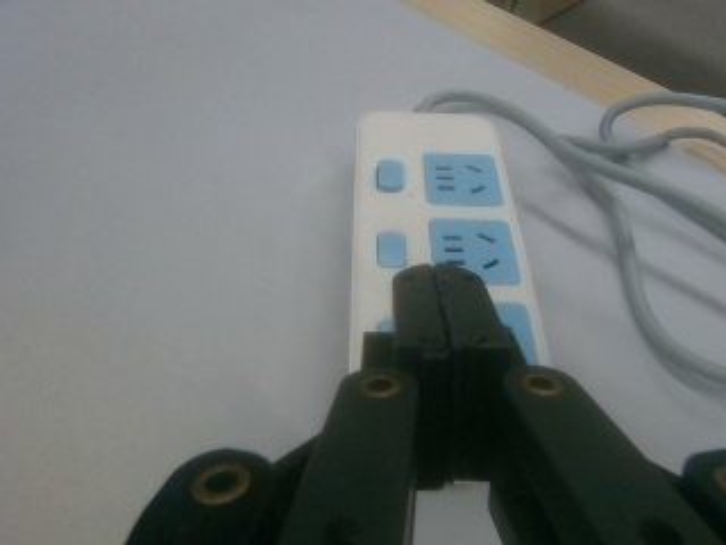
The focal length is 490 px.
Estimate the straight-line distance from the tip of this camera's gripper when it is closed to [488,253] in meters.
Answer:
0.09

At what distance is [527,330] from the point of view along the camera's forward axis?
0.18m

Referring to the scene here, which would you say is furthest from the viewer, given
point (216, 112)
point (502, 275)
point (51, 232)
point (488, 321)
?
point (216, 112)

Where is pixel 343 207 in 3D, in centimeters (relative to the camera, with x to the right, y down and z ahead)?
(-0.9, -3.3, 25.2)

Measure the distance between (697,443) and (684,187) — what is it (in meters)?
0.15

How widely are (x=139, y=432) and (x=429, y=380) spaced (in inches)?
5.64

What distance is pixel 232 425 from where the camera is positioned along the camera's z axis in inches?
7.28

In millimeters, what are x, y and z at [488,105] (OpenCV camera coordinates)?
(78, -103, 299)

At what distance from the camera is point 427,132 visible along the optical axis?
0.24m

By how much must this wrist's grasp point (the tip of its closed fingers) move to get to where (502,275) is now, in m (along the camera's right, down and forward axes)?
(0.040, -0.005, 0.078)

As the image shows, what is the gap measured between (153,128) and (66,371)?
0.15m

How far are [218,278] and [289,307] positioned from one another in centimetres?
3.6

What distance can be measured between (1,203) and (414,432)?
0.27m

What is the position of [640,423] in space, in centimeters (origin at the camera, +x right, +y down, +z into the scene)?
(10.9, 5.9, 18.7)

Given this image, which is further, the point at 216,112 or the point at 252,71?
the point at 252,71

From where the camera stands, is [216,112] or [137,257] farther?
[216,112]

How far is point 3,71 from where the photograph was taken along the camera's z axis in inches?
12.29

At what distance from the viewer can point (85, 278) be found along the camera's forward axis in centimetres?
22.3

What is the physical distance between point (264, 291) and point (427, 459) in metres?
0.15

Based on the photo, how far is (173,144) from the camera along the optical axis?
27.7cm

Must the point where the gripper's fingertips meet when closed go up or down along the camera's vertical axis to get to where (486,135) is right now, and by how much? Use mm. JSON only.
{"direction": "up", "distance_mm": 75}

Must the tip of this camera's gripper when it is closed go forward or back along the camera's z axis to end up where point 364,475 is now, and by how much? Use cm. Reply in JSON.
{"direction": "back", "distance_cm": 5.6}

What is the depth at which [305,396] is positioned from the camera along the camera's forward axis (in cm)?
19.2

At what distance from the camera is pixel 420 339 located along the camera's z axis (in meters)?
0.09

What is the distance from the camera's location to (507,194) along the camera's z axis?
221 millimetres

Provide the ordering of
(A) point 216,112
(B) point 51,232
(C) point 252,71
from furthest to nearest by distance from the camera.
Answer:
(C) point 252,71
(A) point 216,112
(B) point 51,232
